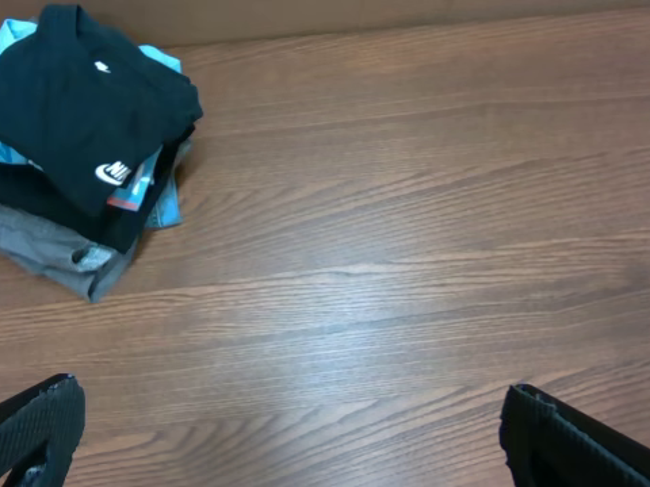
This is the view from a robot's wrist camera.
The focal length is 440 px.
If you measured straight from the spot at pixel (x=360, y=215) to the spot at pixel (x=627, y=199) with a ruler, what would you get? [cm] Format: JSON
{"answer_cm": 37.6}
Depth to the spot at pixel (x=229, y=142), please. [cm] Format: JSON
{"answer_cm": 60.5}
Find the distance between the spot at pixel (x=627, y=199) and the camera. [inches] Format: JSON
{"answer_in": 25.0}
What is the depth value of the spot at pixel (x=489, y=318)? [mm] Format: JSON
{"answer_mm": 558}
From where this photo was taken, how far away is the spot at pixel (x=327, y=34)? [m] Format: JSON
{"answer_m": 0.684}
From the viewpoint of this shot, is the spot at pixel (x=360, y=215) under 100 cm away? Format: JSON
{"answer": true}
